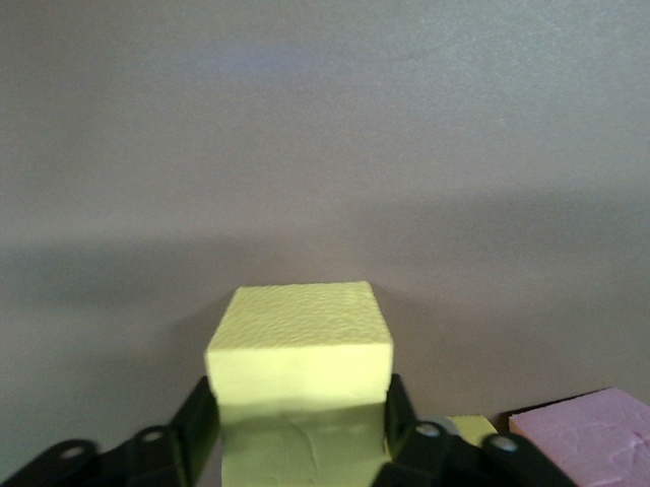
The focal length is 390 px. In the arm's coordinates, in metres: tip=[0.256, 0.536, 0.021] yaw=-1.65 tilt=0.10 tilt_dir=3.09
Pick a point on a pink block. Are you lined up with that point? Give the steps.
Pink block: at (594, 435)
Going straight down, the gripper lands at: (301, 388)
Gap right in the image ~ 0.131 m
Gap up in the image ~ -0.029 m
Image right, in the arm's axes = (cos(yaw), sin(yaw)) = (cos(-1.65), sin(-1.65)) = (-0.079, -0.997)
Image up, in the arm's axes = (-sin(yaw), cos(yaw)) = (0.997, -0.079)
Move = gap right * image right + gap up * image up = 0.131 * (-0.079, -0.997) + (-0.029) * (0.997, -0.079) = (-0.039, -0.128) m
Target = tip + move = (0.256, 0.536) + (-0.039, -0.128) = (0.217, 0.408) m
Distance to move = sqrt((-0.039)**2 + (-0.128)**2) = 0.134 m
Lined up (within 0.02 m)? 0.134 >= 0.02, so no
